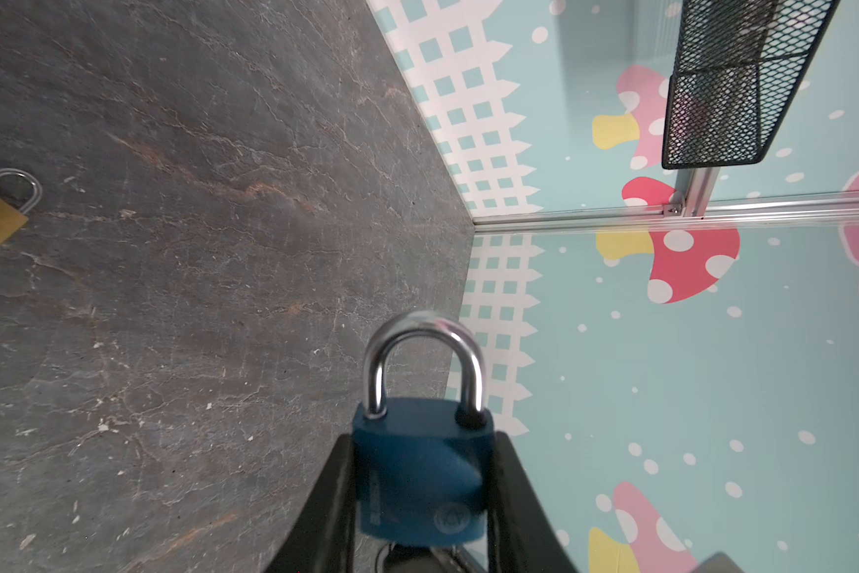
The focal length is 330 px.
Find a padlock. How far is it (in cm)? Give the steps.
Position in the image: (422, 440)
Edges: (352, 425), (493, 431)
Apparent size = √((493 - 352)² + (431 - 425)²) = 141 px
Real size ≈ 3.7 cm
Depth = focal length × real size / apparent size = 330 × 3.7 / 141 = 8.7 cm
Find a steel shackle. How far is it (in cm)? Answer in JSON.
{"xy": [422, 322], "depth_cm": 8.6}
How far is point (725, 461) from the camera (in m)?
0.486
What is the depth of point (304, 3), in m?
0.343
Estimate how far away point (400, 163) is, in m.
0.508
